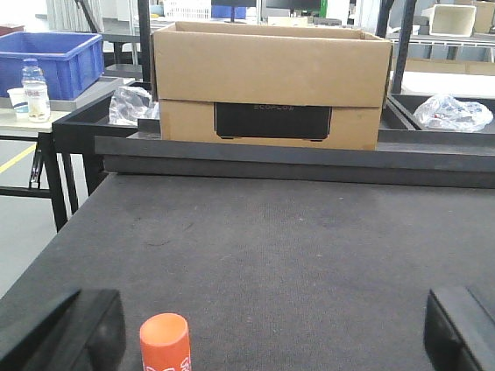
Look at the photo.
**Question:** What would a ruler say the cardboard box near 236,83 is, lengthwise? I need it in inches.
**Answer:** 17.9

**Question:** Range to the plastic bag near 442,111? I need it in inches.
**Answer:** 64.5

**Question:** From the camera's point of view, is the cardboard box near 236,83 or the orange cylinder farther away?
**Answer:** cardboard box

